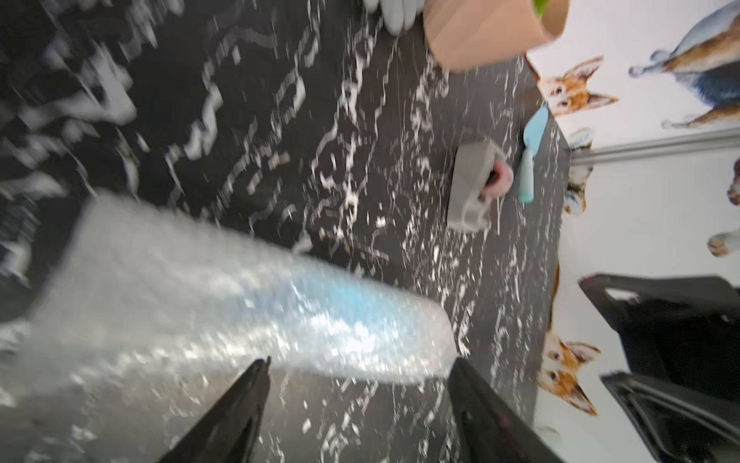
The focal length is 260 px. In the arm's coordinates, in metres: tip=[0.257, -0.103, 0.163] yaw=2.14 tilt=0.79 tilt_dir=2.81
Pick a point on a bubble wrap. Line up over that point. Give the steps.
Bubble wrap: pixel (350, 323)
Where the gripper would land: (249, 291)
Offset right in the picture ≈ 0.059 m
Offset up in the picture ≈ -0.021 m
Picture right, in the arm's axes = (cos(yaw), sin(yaw)) = (cos(2.14), sin(2.14)) = (-0.539, 0.842)
Picture up, in the arm's axes = (-sin(yaw), cos(yaw)) = (-0.842, -0.539)
Move = offset right × picture right + offset up × picture up = 0.059 × (-0.539, 0.842) + (-0.021) × (-0.842, -0.539) = (-0.014, 0.061) m
New position = tip + move = (0.257, -0.103) + (-0.014, 0.061) = (0.243, -0.042) m
Length of the move = √((-0.014)² + 0.061²) = 0.063 m
Already lined up (within 0.02 m)? 0.063 ≥ 0.02, so no
